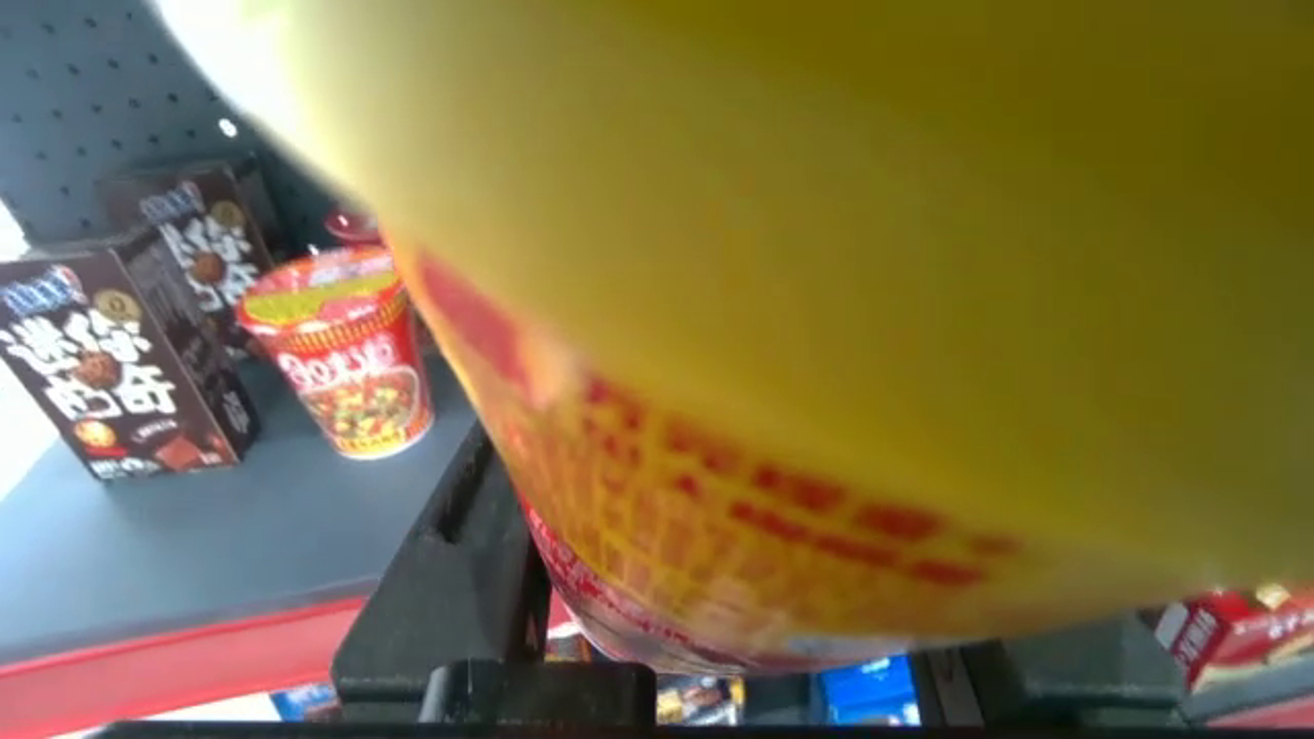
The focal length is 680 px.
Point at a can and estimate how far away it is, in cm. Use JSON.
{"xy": [325, 310], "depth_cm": 35.2}
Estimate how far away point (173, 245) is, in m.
0.45
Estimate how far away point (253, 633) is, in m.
0.32
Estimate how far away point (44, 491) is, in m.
0.41
